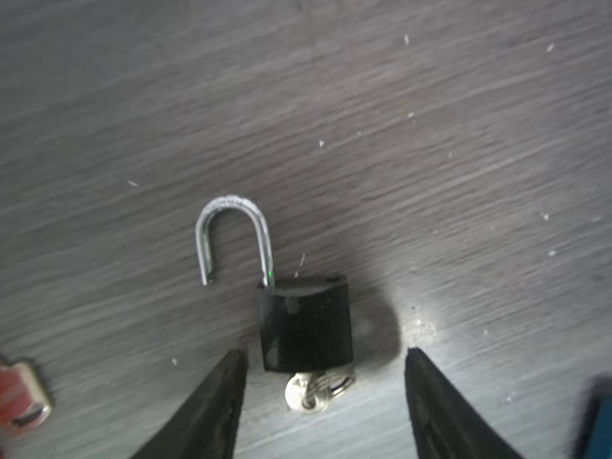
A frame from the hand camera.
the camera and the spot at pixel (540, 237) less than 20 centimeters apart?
Yes.
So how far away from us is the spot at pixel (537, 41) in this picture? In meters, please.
0.084 meters.
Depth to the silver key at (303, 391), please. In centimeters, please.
9.9 centimeters.
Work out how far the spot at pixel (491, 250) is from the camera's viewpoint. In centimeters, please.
9.6 centimeters.
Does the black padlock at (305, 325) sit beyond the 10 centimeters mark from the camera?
No.
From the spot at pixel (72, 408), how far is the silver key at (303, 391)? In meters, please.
0.087 meters.
